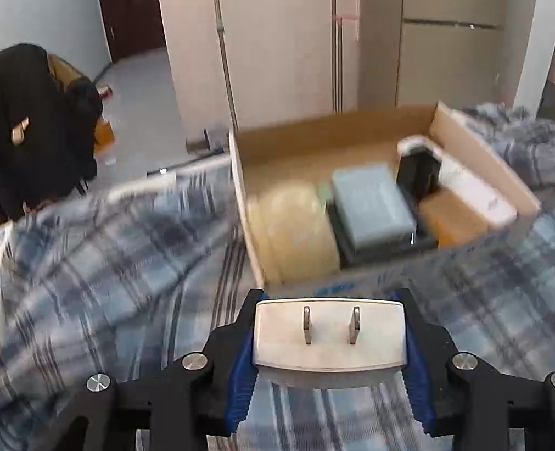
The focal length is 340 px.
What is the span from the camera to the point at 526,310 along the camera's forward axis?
0.203m

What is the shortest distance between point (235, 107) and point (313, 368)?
170.9 cm

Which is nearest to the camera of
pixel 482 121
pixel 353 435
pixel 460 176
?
pixel 353 435

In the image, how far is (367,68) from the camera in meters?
1.488

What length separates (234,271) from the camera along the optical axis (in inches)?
10.47

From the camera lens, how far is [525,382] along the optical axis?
2.40 inches

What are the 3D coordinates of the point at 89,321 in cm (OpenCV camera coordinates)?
(-13.7, 6.8, 20.8)

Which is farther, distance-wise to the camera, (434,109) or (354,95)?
(354,95)

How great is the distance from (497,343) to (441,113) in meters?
0.262

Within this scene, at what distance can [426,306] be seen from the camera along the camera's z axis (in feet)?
0.735

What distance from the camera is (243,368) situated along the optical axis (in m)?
0.085

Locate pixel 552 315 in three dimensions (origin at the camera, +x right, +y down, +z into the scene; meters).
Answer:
(0.212, 0.076, 0.193)

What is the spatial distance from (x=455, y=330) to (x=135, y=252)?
0.255m

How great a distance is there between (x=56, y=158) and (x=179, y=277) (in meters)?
1.203

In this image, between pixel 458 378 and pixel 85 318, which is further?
pixel 85 318

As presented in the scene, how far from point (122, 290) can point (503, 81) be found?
1945mm

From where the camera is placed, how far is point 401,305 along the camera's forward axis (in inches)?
3.83

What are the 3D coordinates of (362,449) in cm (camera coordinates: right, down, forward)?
(4.4, 13.2, 16.1)

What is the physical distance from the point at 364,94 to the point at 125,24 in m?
3.373

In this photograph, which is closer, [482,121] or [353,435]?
[353,435]

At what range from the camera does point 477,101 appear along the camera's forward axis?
1293mm

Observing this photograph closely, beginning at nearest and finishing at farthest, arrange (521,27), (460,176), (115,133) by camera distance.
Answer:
(460,176), (521,27), (115,133)

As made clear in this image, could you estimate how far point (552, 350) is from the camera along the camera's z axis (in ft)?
0.571
